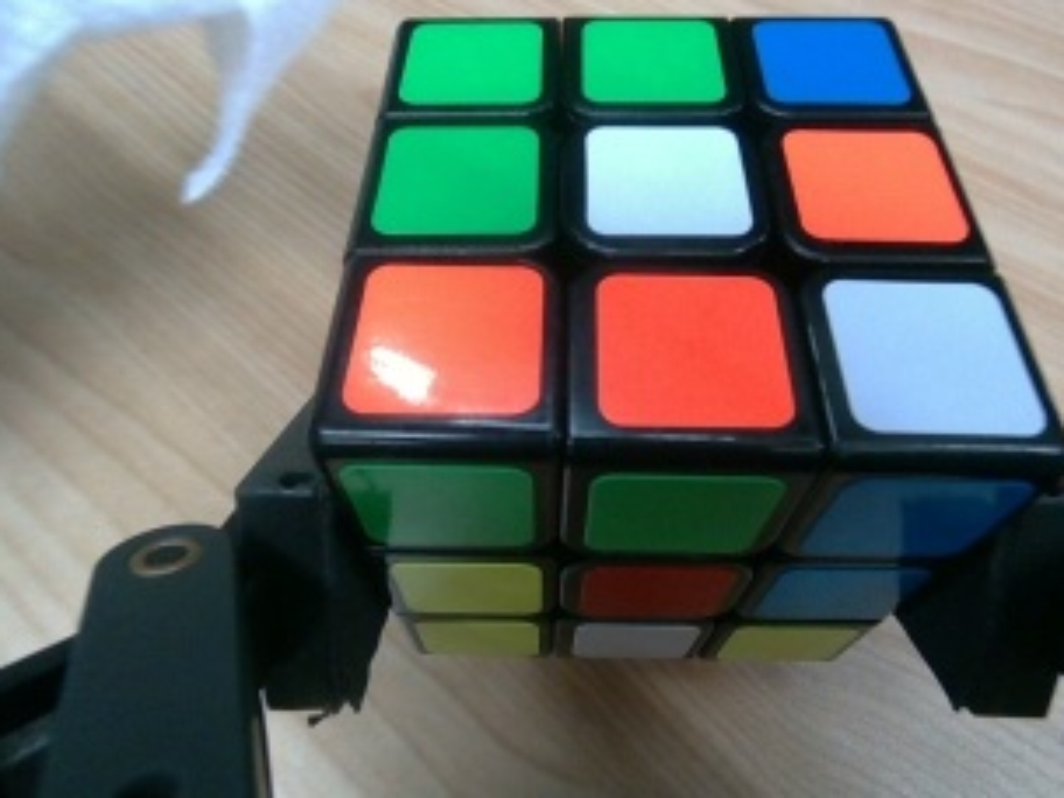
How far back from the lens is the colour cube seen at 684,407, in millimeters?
~50 millimeters
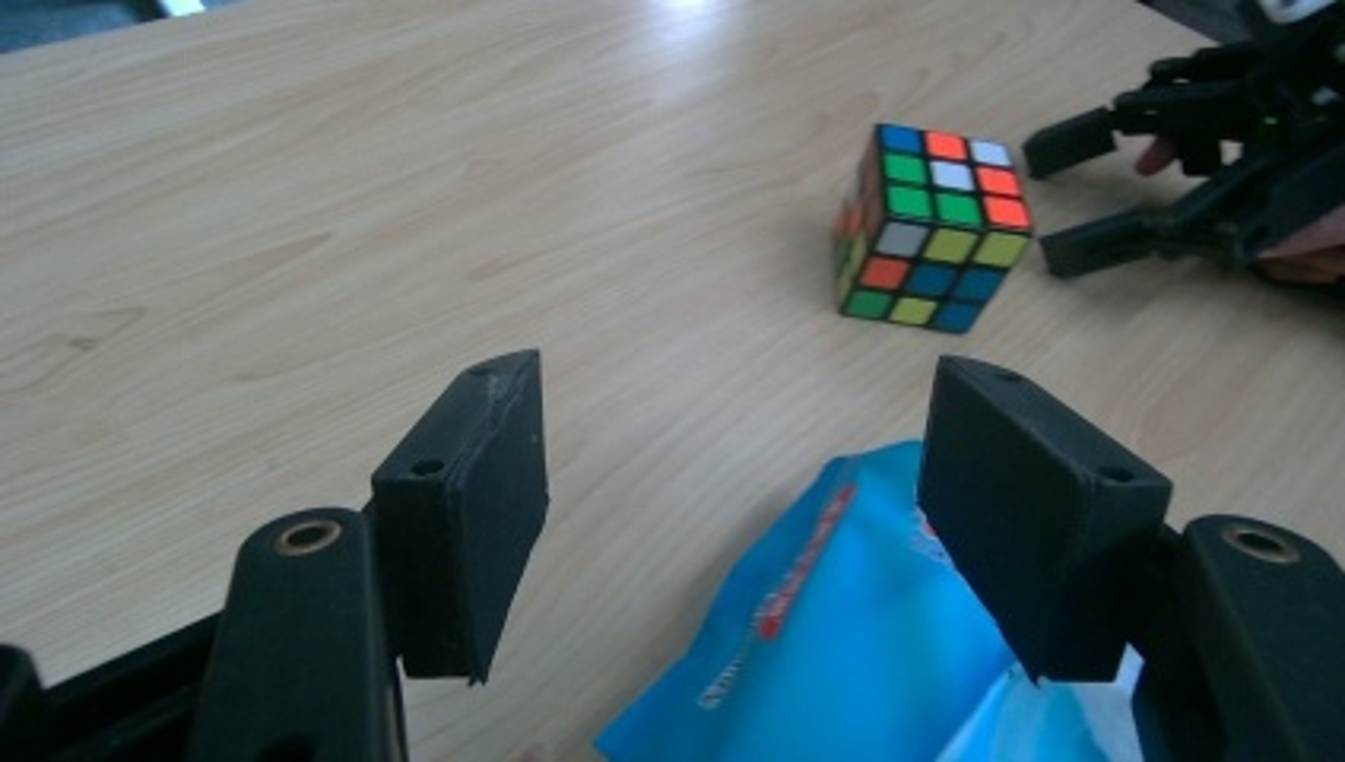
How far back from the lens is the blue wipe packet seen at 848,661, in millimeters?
~142 millimeters
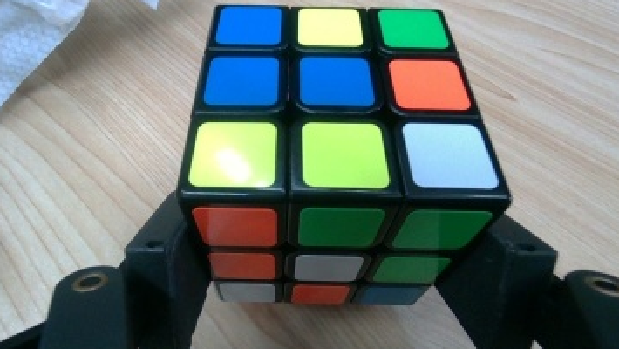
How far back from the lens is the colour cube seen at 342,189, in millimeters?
~56 millimeters
